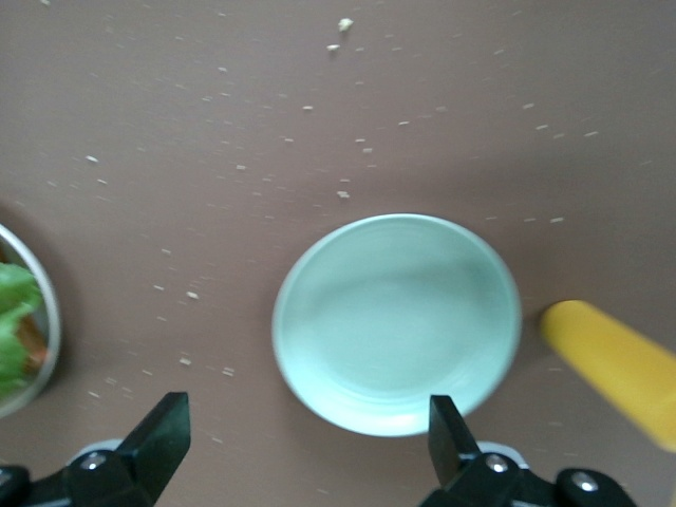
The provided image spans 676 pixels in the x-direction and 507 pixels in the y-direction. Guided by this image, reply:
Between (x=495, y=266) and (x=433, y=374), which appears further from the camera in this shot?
(x=433, y=374)

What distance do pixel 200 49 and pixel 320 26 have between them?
0.294ft

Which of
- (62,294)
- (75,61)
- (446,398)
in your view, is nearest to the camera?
(446,398)

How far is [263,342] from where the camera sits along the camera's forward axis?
0.361 meters

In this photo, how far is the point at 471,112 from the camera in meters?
0.315

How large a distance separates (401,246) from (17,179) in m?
0.308

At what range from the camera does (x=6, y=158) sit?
0.313 meters

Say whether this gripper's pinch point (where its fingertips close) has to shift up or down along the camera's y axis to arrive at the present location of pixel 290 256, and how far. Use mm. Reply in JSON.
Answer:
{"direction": "up", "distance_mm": 59}

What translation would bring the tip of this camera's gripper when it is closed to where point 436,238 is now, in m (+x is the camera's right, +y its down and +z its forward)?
(0.087, -0.073, 0.161)

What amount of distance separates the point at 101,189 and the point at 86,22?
0.391 ft

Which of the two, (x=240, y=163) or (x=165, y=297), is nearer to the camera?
(x=240, y=163)

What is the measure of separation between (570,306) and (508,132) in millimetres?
157

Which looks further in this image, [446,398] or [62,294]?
[62,294]

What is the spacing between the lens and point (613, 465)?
410mm

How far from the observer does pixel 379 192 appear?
329 millimetres

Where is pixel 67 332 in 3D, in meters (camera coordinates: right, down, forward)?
(-0.239, 0.067, 0.354)

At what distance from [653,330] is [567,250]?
0.390 ft

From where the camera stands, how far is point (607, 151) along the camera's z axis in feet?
1.069

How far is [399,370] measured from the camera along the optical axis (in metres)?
0.367

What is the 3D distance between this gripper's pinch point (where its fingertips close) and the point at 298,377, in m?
0.188

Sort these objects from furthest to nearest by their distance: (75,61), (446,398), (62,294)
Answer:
(62,294) → (75,61) → (446,398)

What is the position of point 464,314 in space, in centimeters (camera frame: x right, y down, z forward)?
(10.6, 5.1, 35.1)

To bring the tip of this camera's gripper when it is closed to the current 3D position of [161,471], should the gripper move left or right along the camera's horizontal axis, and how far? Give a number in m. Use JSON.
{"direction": "left", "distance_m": 0.045}

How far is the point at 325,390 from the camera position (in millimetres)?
357

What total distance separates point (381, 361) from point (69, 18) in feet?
1.176

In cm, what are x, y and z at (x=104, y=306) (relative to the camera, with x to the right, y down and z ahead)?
(-20.3, 4.4, 34.8)

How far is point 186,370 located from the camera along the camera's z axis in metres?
0.367
